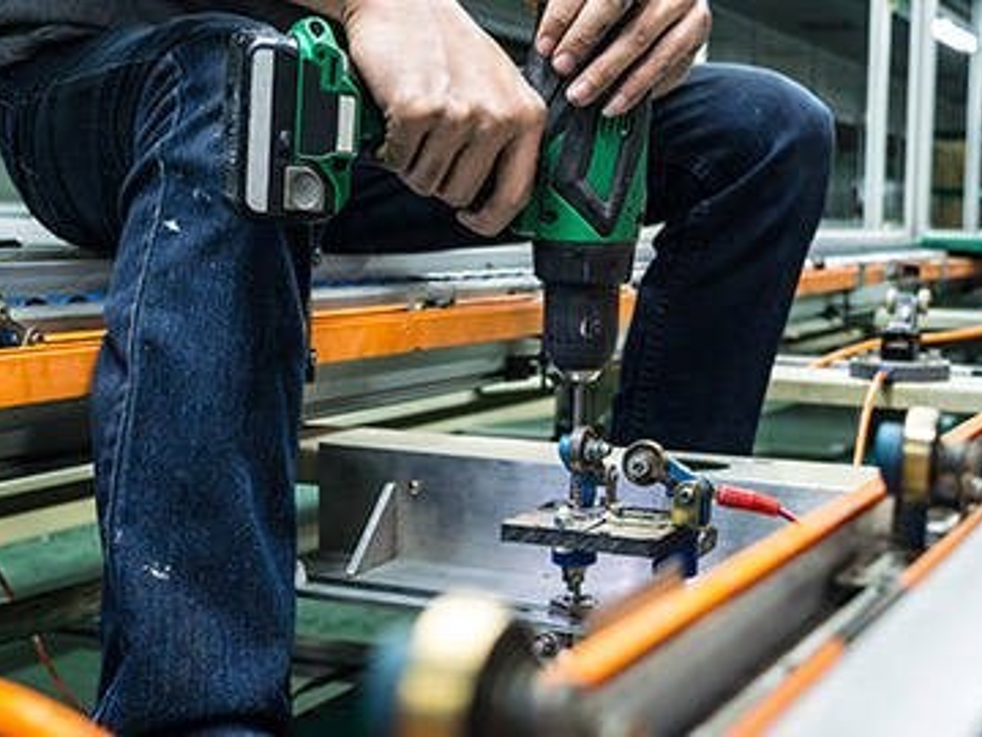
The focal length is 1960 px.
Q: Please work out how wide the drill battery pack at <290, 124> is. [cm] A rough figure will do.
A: Looks like 8 cm.
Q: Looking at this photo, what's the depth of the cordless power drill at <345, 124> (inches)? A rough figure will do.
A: The depth is 42 in.
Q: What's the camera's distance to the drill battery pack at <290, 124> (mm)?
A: About 1032 mm.
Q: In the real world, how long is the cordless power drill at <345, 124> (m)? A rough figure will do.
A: Roughly 0.24 m.
